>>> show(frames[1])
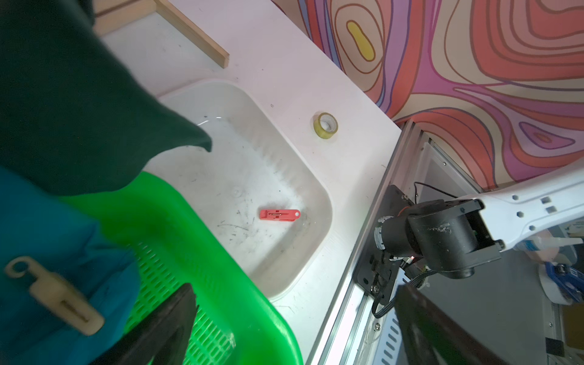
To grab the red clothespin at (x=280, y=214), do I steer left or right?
left
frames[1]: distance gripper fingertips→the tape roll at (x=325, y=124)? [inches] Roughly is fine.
13
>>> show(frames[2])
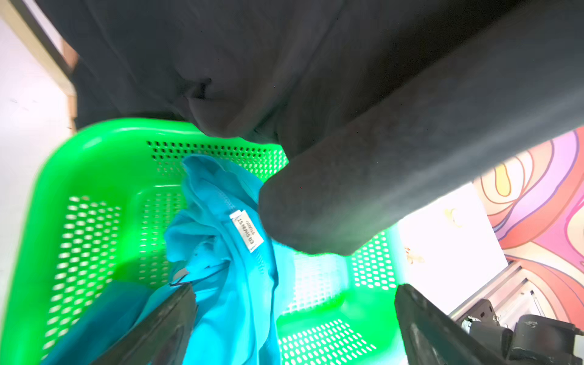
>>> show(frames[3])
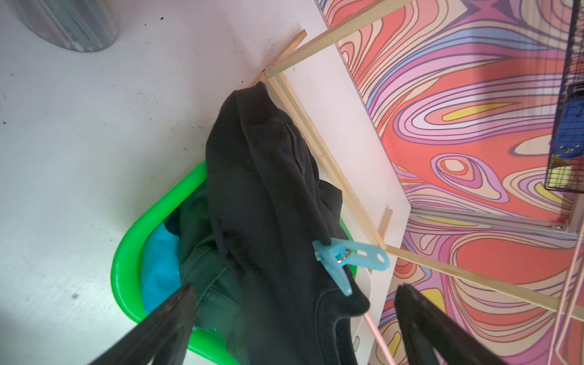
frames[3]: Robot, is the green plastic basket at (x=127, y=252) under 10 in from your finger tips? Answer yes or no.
Yes.
